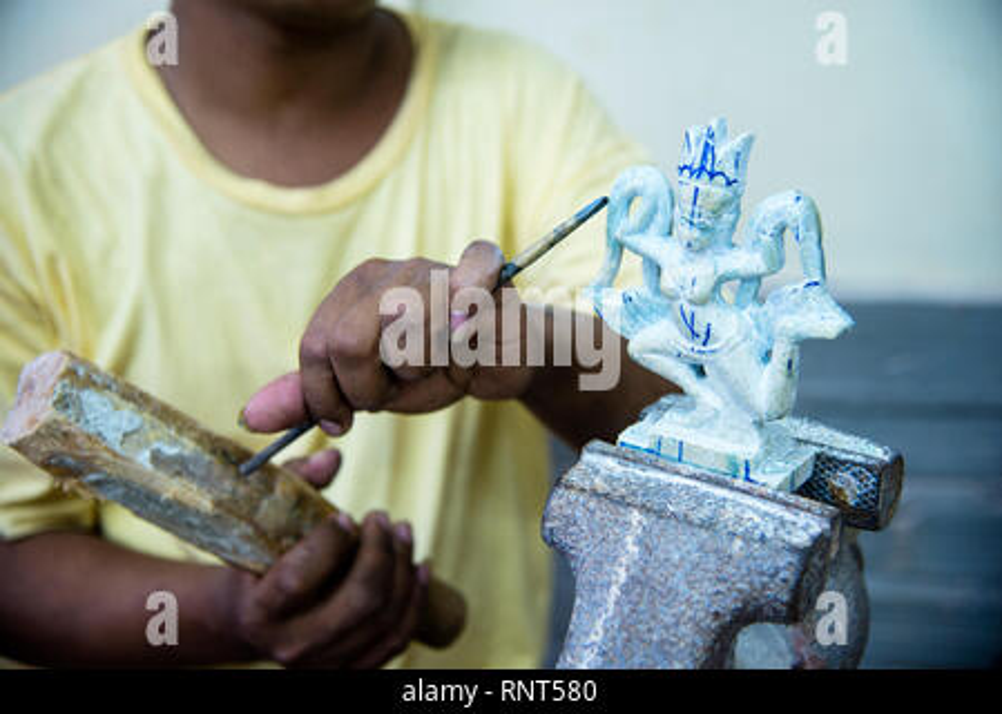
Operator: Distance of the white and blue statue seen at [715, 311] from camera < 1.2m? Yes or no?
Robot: Yes.
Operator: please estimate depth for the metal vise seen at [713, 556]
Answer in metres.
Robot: 0.727m.
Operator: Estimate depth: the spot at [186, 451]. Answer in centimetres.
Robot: 89.4cm.
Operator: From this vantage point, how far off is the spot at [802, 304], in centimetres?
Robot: 75.8cm.
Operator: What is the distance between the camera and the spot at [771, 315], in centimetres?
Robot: 77.5cm.
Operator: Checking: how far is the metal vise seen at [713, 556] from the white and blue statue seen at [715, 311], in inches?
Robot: 5.3in.
